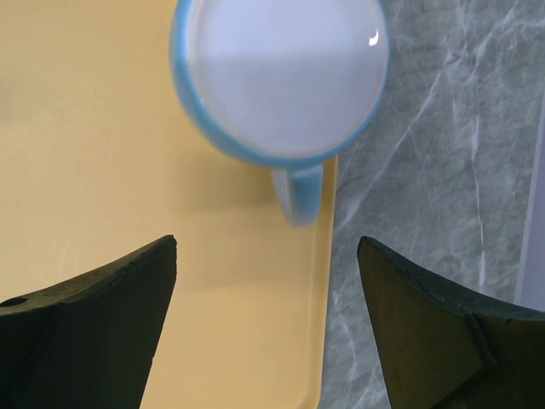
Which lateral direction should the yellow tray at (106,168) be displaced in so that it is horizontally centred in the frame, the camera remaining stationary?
right
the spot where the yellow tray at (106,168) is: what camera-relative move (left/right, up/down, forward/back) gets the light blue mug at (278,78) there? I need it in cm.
left: 9.9, then down: 2.2, then forward: 7.8
